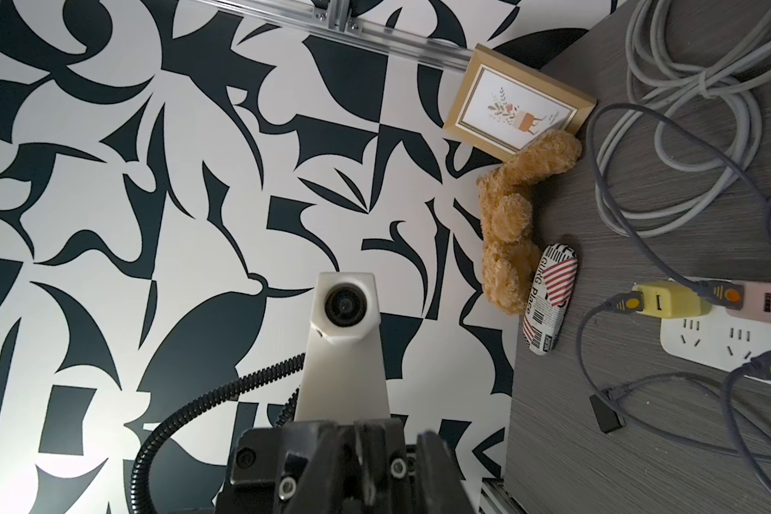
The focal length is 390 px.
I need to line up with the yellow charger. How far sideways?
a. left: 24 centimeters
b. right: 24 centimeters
b. right: 24 centimeters
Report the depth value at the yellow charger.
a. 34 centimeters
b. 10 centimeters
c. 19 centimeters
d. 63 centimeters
a. 34 centimeters
